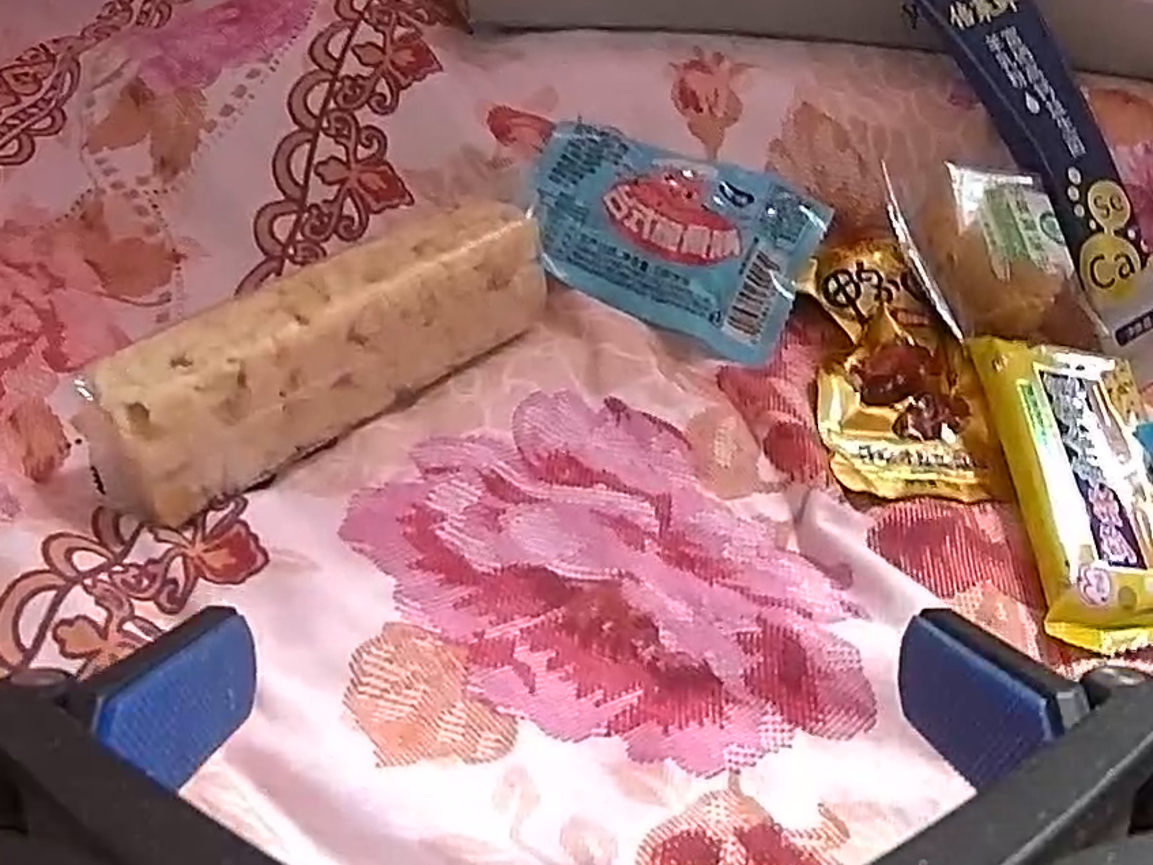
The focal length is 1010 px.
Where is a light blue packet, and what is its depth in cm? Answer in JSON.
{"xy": [681, 241], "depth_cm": 29.7}
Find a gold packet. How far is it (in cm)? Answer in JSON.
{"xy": [899, 402], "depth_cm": 27.6}
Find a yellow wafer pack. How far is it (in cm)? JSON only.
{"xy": [1103, 497], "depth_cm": 23.6}
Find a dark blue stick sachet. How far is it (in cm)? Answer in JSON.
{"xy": [1048, 136], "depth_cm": 30.1}
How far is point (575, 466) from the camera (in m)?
0.251
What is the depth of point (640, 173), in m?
0.305
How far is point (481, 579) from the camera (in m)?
0.223
